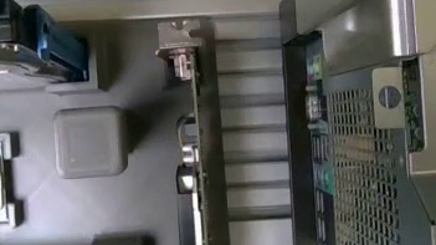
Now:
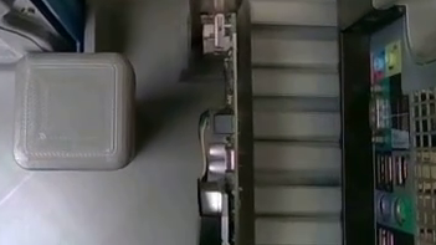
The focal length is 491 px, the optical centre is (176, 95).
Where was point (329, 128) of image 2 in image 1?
[279, 117]
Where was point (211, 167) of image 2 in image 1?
[184, 159]
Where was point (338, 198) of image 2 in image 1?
[287, 170]
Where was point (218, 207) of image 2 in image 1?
[190, 186]
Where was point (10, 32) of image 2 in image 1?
[37, 77]
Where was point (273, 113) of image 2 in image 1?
[236, 108]
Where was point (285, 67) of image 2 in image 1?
[244, 72]
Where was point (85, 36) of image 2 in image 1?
[89, 68]
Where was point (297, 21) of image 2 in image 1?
[251, 36]
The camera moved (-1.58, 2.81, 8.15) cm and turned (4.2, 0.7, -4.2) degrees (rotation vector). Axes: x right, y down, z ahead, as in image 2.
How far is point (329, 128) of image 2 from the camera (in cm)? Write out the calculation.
Same point in image 1: (279, 117)
Lens distortion: small
Corrected for the turn = (279, 117) rotated by (-4.2, -0.7, 4.2) degrees = (270, 160)
Shift in x = 270 - 329 = -59 px
Pixels from centre = 270 - 176 = 94 px
Depth = (focal length * move right - pixels from centre * move ahead) / shift = (491 * (-1.58) - 94 * 8.15) / (-59) = (-775.78 - 766.1) / (-59) = -1541.88 / (-59) = 26.1 cm
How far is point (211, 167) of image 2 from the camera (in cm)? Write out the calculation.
Same point in image 1: (184, 159)
Lens distortion: small
Corrected for the turn = (184, 159) rotated by (-4.2, -0.7, 4.2) degrees = (172, 196)
Shift in x = 172 - 211 = -39 px
Pixels from centre = 172 - 176 = -4 px
Depth = (focal length * move right - pixels from centre * move ahead) / shift = (491 * (-1.58) - (-4) * 8.15) / (-39) = (-775.78 - (-32.6)) / (-39) = -743.18 / (-39) = 19.1 cm
